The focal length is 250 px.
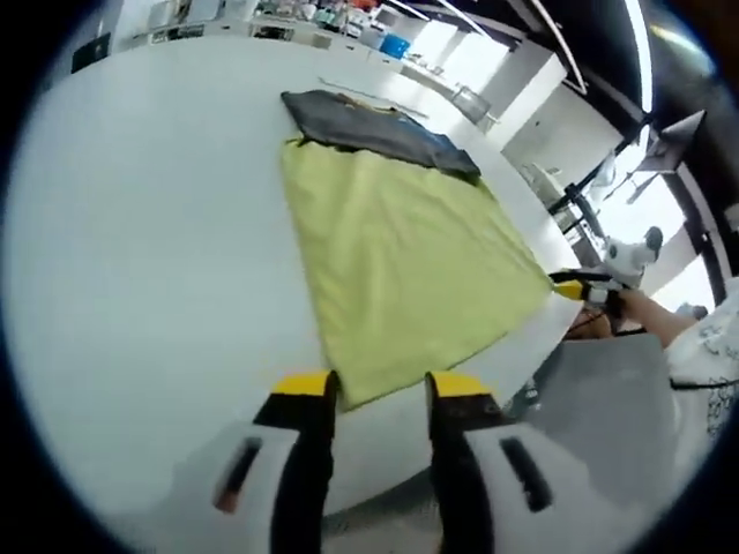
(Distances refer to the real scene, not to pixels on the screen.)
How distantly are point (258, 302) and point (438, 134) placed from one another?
1.600 feet

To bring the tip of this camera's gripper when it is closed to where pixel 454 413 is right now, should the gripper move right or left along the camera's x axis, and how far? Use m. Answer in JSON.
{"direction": "right", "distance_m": 0.030}

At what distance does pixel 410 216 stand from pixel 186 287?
20.2cm

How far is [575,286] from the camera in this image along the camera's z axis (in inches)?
11.53

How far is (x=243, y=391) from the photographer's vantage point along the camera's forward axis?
10.0 cm

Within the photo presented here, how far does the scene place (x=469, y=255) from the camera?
253 mm

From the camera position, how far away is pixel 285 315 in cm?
13.4

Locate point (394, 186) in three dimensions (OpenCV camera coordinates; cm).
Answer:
(1.7, -9.1, 25.2)

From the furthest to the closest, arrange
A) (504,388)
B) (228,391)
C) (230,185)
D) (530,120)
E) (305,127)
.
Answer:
(530,120), (305,127), (504,388), (230,185), (228,391)

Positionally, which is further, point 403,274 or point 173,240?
point 403,274

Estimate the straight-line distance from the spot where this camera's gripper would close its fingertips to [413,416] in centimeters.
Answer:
5.0

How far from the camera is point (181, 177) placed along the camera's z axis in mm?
140

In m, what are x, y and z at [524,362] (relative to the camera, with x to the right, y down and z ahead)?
(0.155, 0.098, 0.211)

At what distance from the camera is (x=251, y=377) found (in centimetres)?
10.6

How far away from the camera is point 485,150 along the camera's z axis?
64.4cm

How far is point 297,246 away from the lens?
0.16 meters

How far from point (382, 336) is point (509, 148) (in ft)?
18.59

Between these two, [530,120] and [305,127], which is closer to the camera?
[305,127]

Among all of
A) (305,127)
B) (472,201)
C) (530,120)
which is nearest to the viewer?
(305,127)

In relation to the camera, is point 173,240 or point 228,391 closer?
point 228,391

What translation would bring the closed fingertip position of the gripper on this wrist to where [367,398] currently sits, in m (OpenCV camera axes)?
(-0.004, 0.024, 0.004)

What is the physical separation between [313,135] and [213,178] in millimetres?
124

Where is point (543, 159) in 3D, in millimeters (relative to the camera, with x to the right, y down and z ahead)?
(3333, -2243, 3737)

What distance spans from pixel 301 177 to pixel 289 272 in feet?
0.32

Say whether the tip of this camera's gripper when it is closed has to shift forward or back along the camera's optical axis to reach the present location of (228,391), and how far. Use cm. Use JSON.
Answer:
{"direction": "back", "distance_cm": 2.9}

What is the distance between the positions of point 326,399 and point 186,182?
0.19 m

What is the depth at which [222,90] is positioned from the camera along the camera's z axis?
0.23 metres
